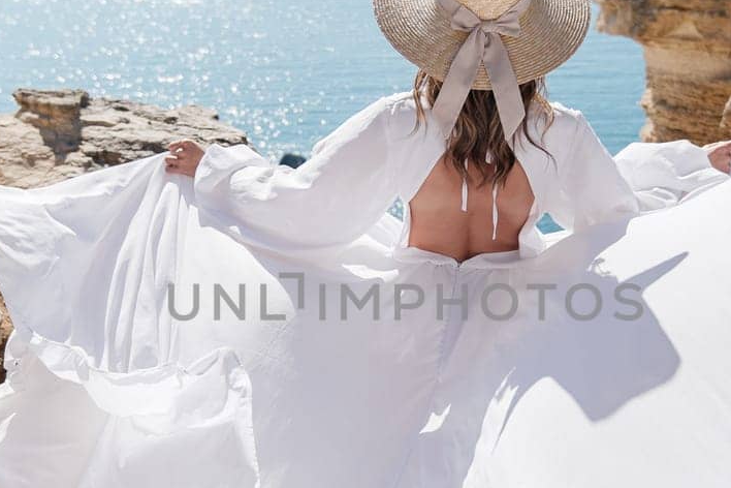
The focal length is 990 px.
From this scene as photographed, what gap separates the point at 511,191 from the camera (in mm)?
2856

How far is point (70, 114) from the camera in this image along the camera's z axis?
608 cm

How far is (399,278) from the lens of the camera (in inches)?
112

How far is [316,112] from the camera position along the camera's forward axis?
95.4 feet

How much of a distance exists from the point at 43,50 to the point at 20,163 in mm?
44288

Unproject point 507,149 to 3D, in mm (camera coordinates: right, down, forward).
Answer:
(396, -261, 2773)

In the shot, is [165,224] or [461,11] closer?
[461,11]

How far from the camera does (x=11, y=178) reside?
5.56 m

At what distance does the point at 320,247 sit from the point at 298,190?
0.19 metres

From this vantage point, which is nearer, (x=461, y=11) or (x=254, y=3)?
(x=461, y=11)

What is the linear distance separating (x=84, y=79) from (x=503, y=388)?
39463 mm

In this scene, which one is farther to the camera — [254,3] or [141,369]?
[254,3]

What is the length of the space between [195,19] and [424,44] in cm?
5470

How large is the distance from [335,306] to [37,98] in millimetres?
3996

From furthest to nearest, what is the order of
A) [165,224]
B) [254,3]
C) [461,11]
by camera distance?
[254,3] > [165,224] > [461,11]

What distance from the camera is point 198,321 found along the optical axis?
108 inches

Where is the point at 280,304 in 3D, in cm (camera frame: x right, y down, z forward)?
(-23, 17, 270)

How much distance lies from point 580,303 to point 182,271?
114cm

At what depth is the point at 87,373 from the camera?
261 cm

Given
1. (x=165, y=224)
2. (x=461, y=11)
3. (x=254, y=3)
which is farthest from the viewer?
(x=254, y=3)

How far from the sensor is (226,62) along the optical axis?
137 ft

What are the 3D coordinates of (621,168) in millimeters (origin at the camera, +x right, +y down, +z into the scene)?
(866, -255, 3356)

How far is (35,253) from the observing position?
9.80 ft
